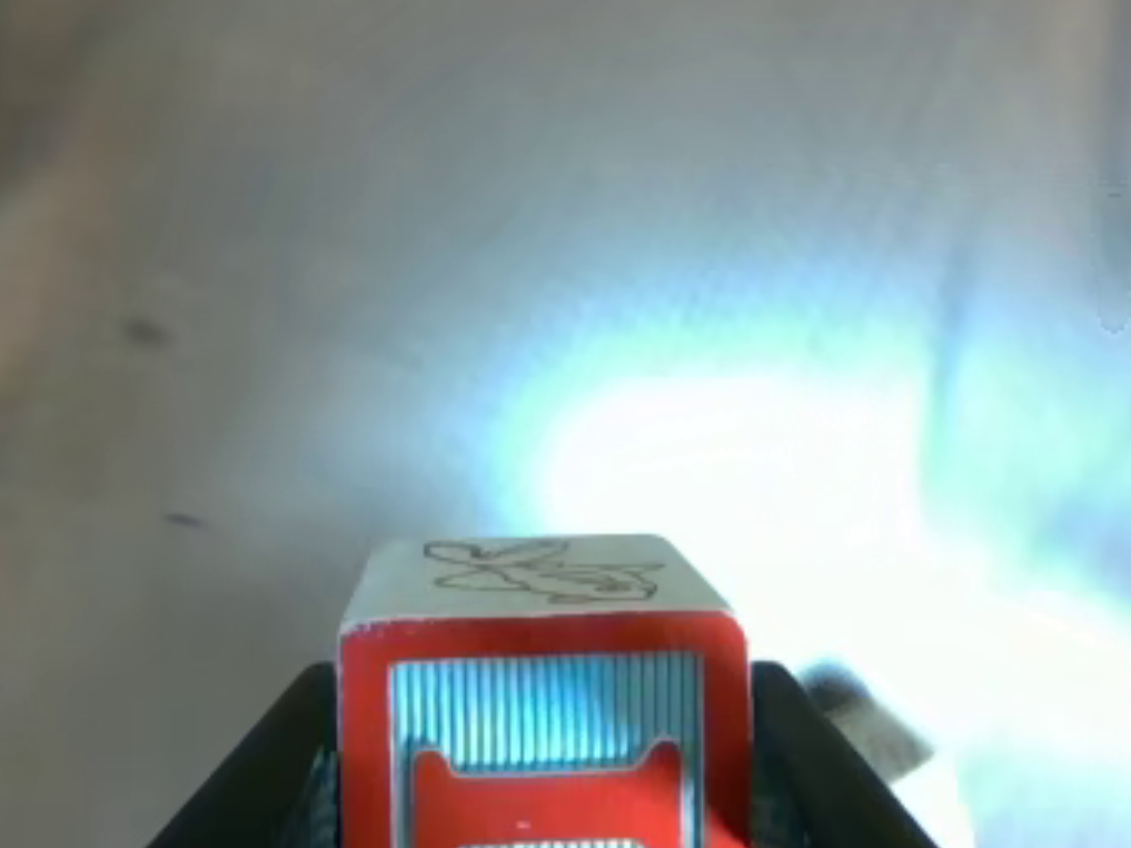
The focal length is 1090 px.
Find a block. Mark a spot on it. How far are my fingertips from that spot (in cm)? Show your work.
Where the fingertips would meet: pixel (528, 721), depth ≈ 9.5 cm
Block: pixel (542, 652), depth ≈ 7.6 cm
Forward = object depth - fingertip depth = 7.6 - 9.5 = -1.9 cm
Right of the fingertips ≈ 0.1 cm
Down from the fingertips ≈ -1.2 cm
Distance = √(forward² + right² + down²) = √((-1.9)² + 0.1² + (-1.2)²) = 2.2 cm
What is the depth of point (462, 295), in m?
0.218
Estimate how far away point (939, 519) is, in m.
0.262
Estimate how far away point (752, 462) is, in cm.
24.4
